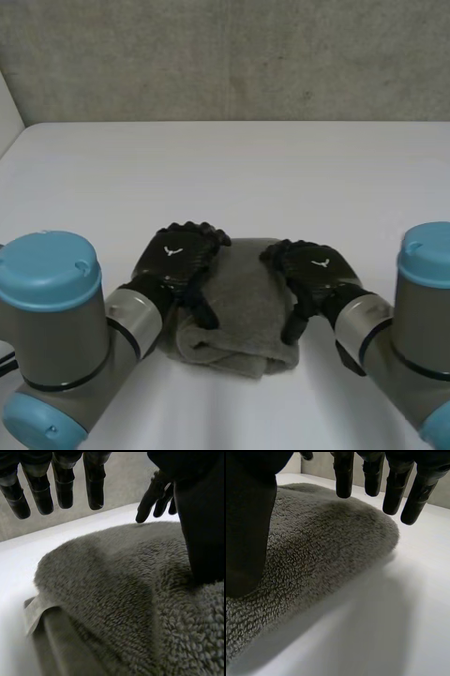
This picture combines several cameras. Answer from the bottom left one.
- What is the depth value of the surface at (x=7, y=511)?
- 56.9 centimetres.
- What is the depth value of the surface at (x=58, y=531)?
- 59.3 centimetres.
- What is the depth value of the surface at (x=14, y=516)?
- 58.4 centimetres.
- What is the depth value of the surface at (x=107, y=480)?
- 75.1 centimetres.
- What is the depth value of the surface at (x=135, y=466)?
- 81.2 centimetres.
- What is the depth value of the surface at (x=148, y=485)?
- 88.3 centimetres.
